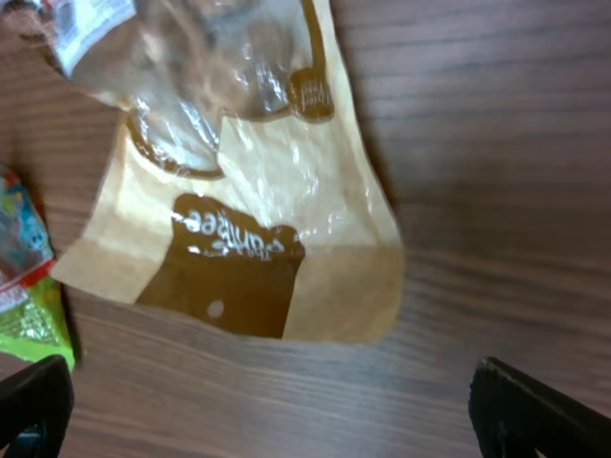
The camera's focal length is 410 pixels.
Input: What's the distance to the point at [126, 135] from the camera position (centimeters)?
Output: Close to 20.8 centimeters.
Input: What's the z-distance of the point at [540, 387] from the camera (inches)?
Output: Roughly 3.2 inches from the viewpoint.
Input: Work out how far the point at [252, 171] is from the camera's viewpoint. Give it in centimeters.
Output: It's 19.7 centimeters away.
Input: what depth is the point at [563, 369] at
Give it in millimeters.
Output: The point at [563, 369] sits about 196 millimeters away.
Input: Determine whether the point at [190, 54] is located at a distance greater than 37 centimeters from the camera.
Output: No.
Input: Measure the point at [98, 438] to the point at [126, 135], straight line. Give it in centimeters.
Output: They're about 25.1 centimeters apart.
